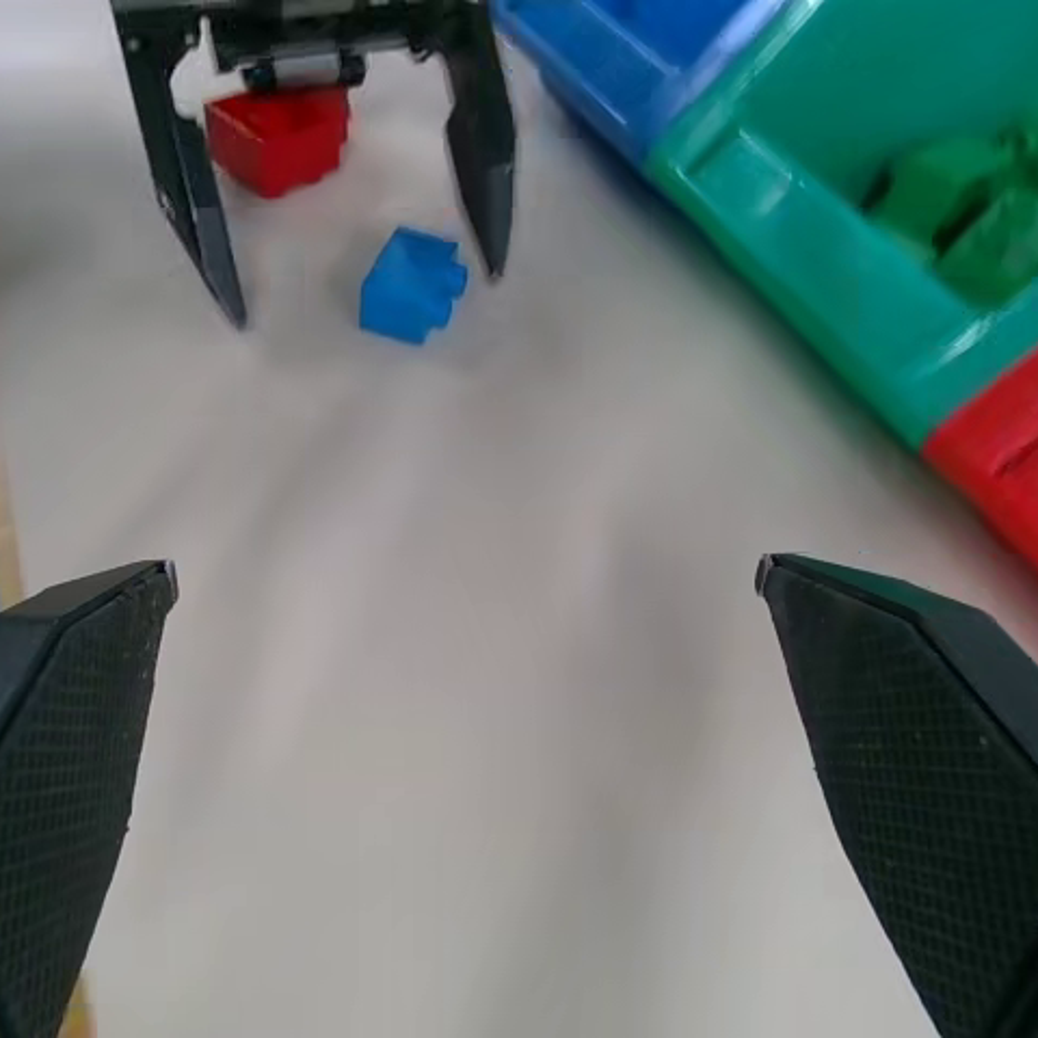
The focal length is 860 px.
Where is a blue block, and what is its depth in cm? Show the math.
Pixel: (411, 286)
Opposite edges: (396, 337), (430, 237)
Apparent size = sqrt((430 - 396)**2 + (337 - 237)**2) = 106 px
True size ~ 3.0 cm
Distance from the camera = focal length * true size / apparent size = 860 * 3.0 / 106 = 24.3 cm
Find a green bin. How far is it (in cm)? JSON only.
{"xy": [773, 161], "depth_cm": 23.3}
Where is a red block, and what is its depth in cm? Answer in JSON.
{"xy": [277, 141], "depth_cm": 26.1}
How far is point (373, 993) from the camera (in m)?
0.14
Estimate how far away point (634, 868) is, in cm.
15.3
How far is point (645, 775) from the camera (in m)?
0.17
